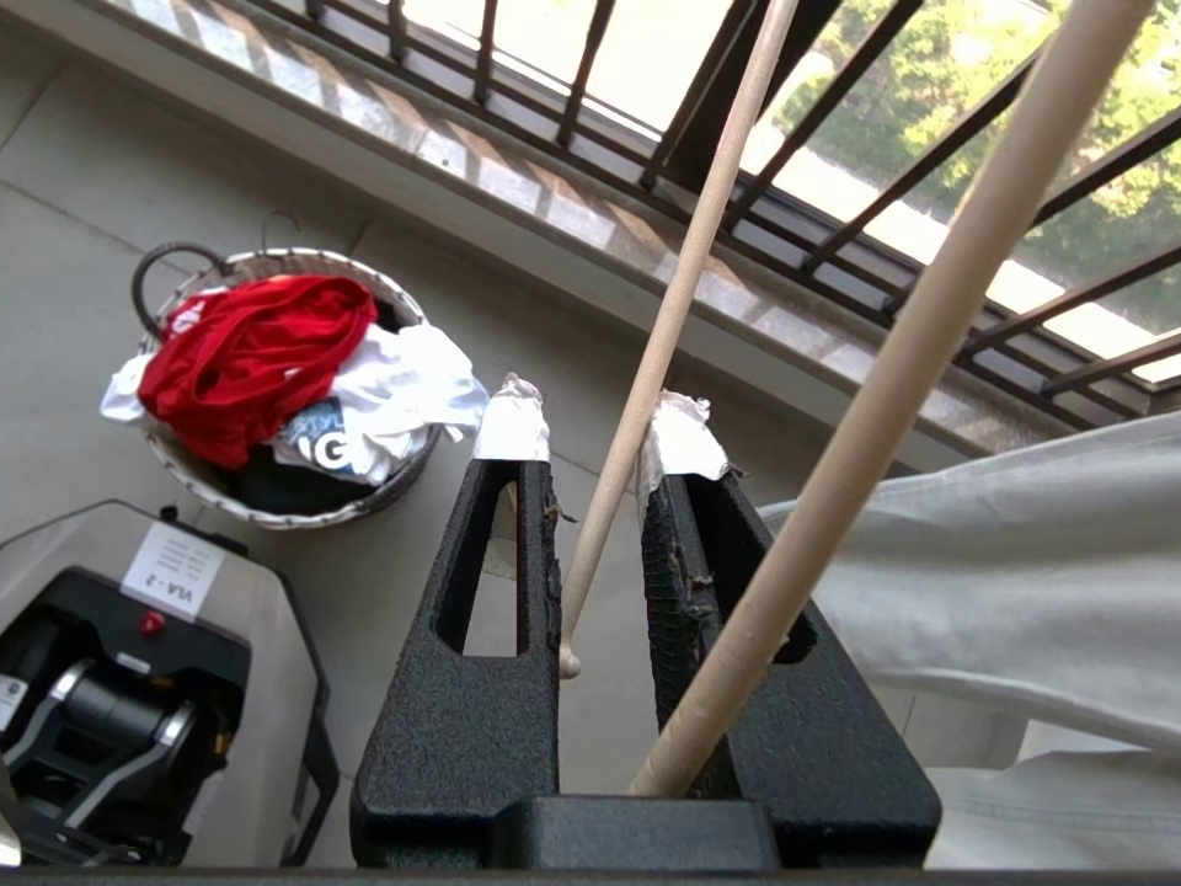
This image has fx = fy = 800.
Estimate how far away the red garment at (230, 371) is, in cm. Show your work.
True span ~ 25.4 cm
Edges: (173, 429), (325, 277)
Span in the image = sqrt((325 - 173)**2 + (429 - 277)**2) = 215 px
Depth = focal length * true span / span in the image = 800 * 25.4 / 215 = 94.5 cm
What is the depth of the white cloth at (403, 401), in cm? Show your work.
True span ~ 21.9 cm
Edges: (338, 477), (453, 343)
Span in the image = sqrt((453 - 338)**2 + (477 - 343)**2) = 177 px
Depth = focal length * true span / span in the image = 800 * 21.9 / 177 = 99.0 cm
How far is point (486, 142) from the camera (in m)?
1.154
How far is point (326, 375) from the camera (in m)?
0.975
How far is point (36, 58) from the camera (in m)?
1.392
